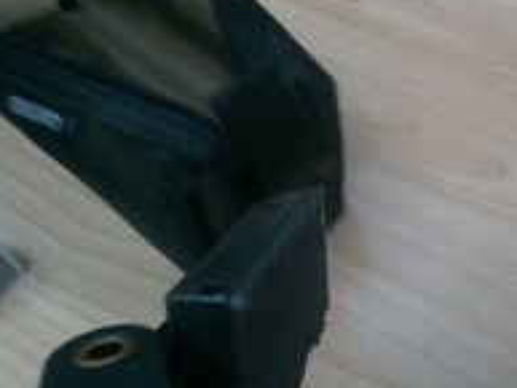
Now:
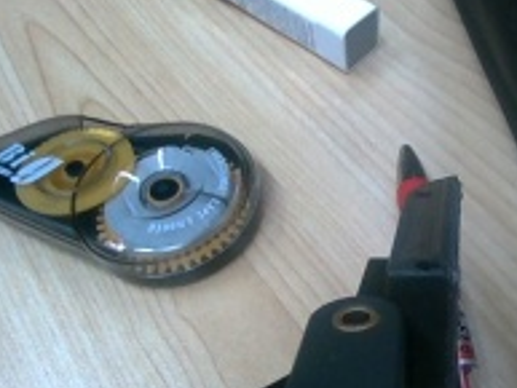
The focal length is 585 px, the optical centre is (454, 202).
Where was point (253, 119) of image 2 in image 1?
out of view
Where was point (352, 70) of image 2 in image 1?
out of view
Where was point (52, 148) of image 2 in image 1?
out of view
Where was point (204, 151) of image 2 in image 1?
out of view
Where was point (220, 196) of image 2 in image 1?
out of view
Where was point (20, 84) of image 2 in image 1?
out of view
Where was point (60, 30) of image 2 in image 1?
out of view
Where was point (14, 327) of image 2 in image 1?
out of view
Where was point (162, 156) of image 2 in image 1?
out of view
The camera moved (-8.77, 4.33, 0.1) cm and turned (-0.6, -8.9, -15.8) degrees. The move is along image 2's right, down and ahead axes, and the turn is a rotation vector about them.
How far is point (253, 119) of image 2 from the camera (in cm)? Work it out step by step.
Same point in image 1: out of view, so can't triangulate
Depth by eye ~ 19.5 cm
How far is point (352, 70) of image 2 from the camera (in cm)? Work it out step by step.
Same point in image 1: out of view, so can't triangulate
Depth by eye ~ 21.1 cm
